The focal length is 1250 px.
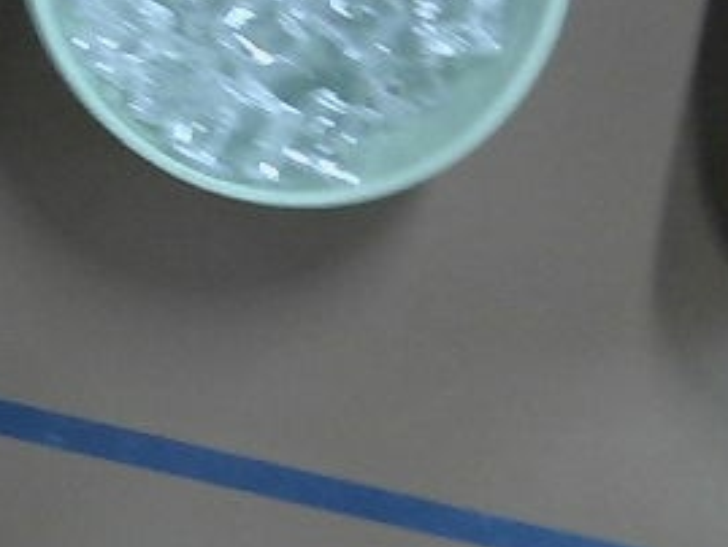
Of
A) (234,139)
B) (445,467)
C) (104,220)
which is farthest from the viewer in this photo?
(445,467)

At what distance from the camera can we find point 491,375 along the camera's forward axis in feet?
1.225

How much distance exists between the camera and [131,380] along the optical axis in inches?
13.61

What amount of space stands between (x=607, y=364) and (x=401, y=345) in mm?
64

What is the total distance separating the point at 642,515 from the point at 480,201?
0.107 m

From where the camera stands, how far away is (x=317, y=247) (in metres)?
0.360

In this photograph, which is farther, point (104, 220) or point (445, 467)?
point (445, 467)

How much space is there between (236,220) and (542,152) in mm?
94

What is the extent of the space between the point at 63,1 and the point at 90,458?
0.125m

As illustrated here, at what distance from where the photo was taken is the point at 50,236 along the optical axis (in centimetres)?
34.0

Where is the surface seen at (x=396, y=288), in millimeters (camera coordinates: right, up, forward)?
(9, -4, 366)

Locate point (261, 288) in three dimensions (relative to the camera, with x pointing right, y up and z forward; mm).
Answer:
(-29, -4, 355)

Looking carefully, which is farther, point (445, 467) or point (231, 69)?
point (445, 467)

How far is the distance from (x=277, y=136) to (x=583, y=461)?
13.9 centimetres

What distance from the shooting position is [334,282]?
36.1 centimetres

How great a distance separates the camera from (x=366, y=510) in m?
0.364

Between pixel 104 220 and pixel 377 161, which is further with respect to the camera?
pixel 104 220

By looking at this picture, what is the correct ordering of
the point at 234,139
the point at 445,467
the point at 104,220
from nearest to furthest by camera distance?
1. the point at 234,139
2. the point at 104,220
3. the point at 445,467

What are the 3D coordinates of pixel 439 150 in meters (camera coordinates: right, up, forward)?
(0.018, 0.030, 0.311)

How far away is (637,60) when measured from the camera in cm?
38.5

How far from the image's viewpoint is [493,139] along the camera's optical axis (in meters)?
0.373

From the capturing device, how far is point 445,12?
0.330 metres

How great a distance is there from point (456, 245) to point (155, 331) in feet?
0.300
